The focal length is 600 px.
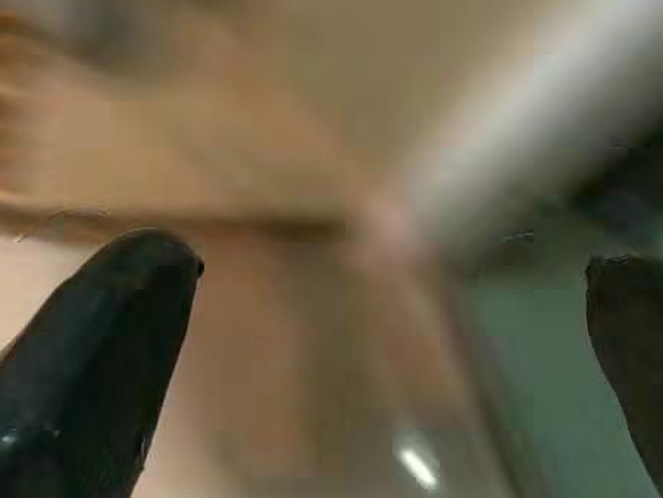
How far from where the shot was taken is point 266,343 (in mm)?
903

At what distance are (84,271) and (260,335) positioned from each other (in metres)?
0.831

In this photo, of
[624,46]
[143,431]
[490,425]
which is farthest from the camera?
[490,425]

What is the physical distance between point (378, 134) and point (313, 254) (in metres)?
0.234

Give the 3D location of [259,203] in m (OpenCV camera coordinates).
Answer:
(-0.126, -0.081, 1.035)

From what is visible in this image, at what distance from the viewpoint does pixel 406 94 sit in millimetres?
928

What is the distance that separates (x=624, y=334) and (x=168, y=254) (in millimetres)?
67

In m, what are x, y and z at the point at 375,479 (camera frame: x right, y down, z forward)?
(0.064, 0.333, 0.881)

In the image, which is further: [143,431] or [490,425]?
[490,425]

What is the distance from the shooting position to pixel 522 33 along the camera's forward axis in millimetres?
809

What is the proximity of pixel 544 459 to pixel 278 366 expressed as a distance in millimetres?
435

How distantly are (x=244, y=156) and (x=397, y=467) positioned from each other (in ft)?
1.803

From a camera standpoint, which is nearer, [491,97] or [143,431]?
[143,431]

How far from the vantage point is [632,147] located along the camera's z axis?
861 millimetres

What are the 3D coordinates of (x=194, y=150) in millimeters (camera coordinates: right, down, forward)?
(-218, -158, 942)

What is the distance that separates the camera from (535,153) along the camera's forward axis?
0.850 meters

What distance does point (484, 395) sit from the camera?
3.358 feet

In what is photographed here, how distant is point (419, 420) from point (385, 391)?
0.232ft

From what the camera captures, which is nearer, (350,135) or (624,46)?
(624,46)

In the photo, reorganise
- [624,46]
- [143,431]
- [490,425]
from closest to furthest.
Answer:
[143,431]
[624,46]
[490,425]

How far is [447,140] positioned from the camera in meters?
0.930

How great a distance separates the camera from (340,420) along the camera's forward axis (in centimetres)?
90.2

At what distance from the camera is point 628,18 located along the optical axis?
77.6 cm
